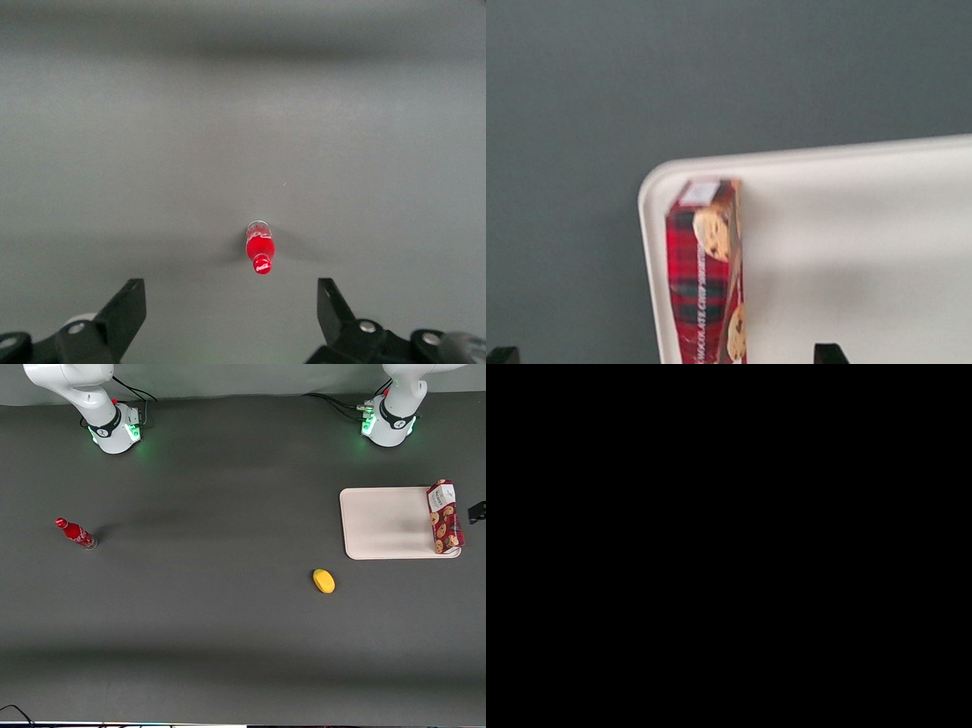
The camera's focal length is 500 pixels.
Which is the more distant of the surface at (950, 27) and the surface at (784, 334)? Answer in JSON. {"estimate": "surface at (784, 334)"}
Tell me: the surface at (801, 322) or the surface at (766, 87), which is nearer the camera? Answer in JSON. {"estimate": "surface at (766, 87)"}
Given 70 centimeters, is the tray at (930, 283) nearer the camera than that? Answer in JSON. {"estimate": true}
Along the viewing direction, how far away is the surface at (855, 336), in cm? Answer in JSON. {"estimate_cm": 41}
